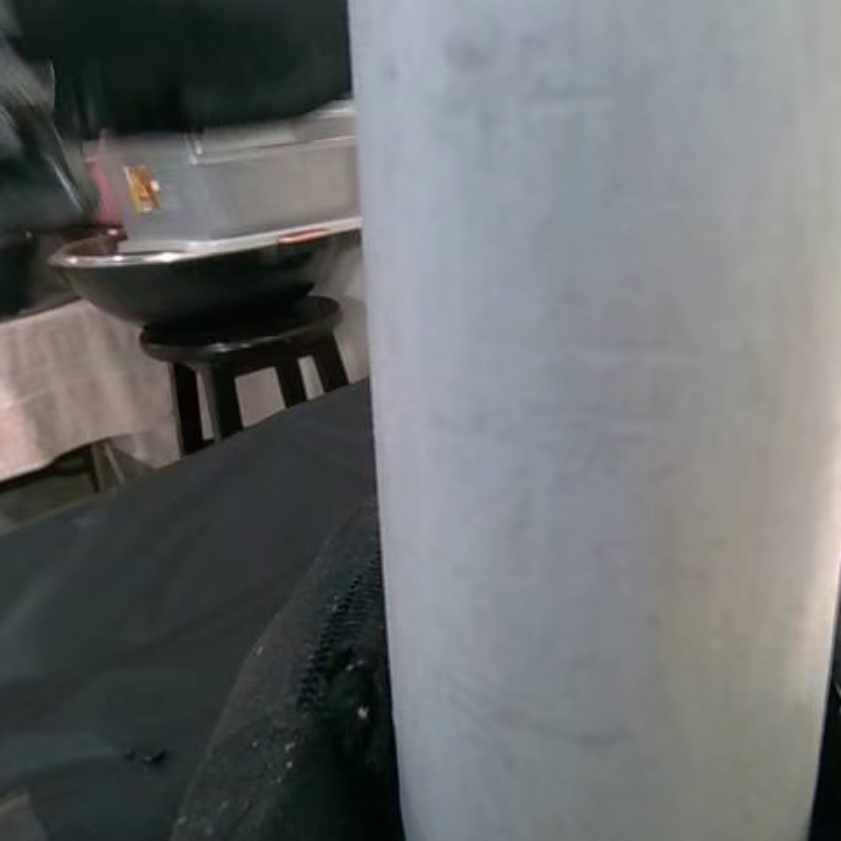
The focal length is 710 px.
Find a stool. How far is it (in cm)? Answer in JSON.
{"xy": [216, 351], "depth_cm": 81.5}
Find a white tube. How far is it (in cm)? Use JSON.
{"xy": [617, 193], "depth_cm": 4.7}
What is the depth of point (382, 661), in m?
0.063
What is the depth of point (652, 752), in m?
0.053
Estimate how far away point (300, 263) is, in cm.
82.0
